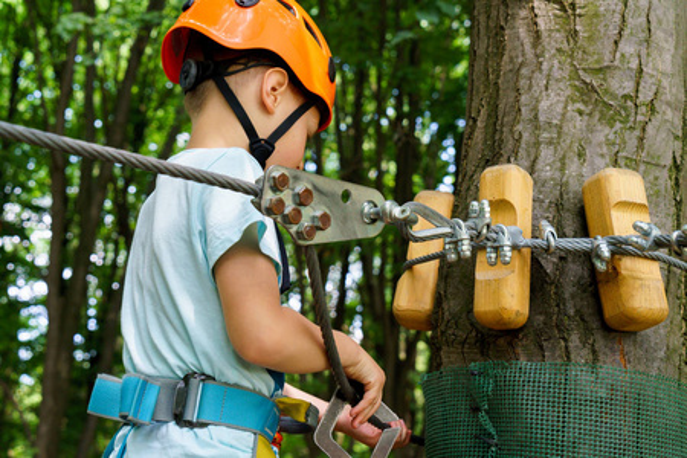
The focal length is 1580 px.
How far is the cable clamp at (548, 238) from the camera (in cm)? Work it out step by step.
Edge pixels: (541, 220), (555, 250)
Physical size: about 4.0 cm
Size in pixels = sqrt((555 - 541)^2 + (250 - 220)^2) = 33 px
Depth = focal length * physical size / size in pixels = 1580 * 4.0 / 33 = 191.5 cm
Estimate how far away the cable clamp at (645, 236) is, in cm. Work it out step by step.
Edge pixels: (629, 236), (658, 236)
Physical size: about 3.5 cm
Size in pixels = 658 - 629 = 29 px
Depth = focal length * physical size / size in pixels = 1580 * 3.5 / 29 = 190.7 cm
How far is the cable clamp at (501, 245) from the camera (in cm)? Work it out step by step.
Edge pixels: (495, 224), (495, 265)
Physical size: about 5.0 cm
Size in pixels = 265 - 224 = 41 px
Depth = focal length * physical size / size in pixels = 1580 * 5.0 / 41 = 192.7 cm
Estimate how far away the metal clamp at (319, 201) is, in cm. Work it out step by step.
Edge pixels: (255, 199), (382, 230)
Physical size: about 14.3 cm
Size in pixels = sqrt((382 - 255)^2 + (230 - 199)^2) = 131 px
Depth = focal length * physical size / size in pixels = 1580 * 14.3 / 131 = 172.5 cm
